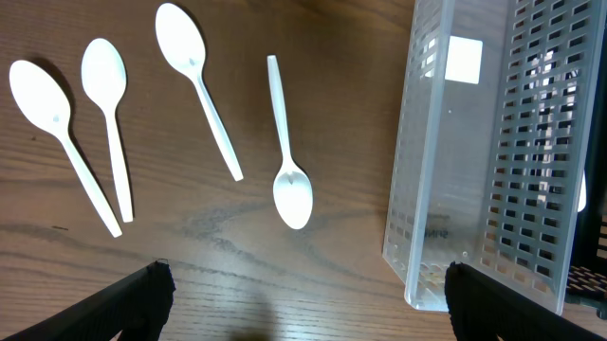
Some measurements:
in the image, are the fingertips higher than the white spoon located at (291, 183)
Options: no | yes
no
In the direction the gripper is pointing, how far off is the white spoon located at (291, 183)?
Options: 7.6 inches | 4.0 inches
7.6 inches
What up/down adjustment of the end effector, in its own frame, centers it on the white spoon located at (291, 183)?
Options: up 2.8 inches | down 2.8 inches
down 2.8 inches
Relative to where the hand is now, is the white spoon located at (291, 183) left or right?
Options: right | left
left
